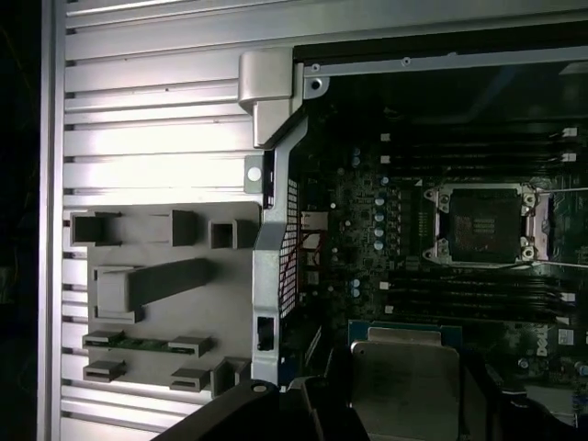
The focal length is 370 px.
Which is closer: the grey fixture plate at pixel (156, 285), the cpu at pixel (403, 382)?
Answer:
cpu
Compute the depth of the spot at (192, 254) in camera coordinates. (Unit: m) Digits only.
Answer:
0.402
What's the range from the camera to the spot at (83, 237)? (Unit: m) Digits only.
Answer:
0.404
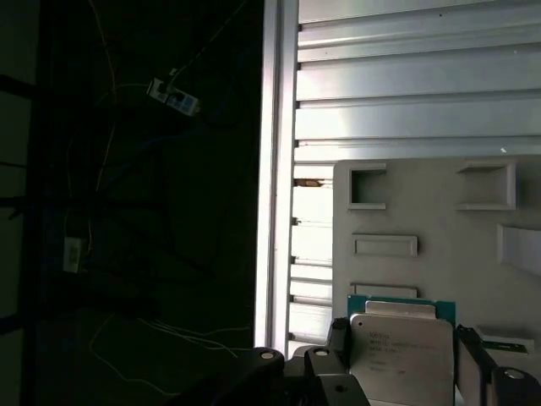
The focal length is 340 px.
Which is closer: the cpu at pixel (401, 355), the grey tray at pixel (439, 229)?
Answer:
cpu
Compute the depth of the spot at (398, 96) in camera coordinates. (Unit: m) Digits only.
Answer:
0.315
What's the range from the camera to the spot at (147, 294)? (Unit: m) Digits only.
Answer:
1.282
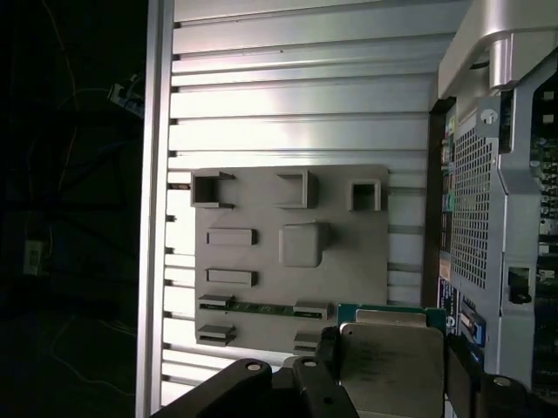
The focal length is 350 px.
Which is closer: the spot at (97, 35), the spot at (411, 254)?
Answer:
spot at (411, 254)
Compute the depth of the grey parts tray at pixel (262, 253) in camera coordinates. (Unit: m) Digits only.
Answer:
0.387
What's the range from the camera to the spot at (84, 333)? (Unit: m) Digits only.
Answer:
1.370
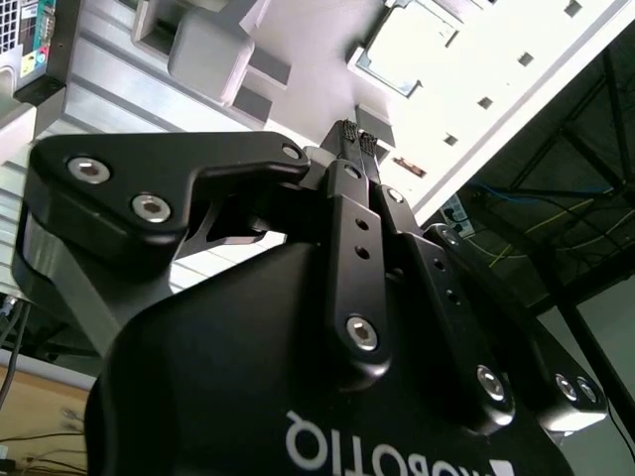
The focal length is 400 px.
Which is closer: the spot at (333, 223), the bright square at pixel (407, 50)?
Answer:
spot at (333, 223)
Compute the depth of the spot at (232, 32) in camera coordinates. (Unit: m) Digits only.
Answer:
0.158
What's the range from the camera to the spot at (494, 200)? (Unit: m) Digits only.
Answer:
1.278
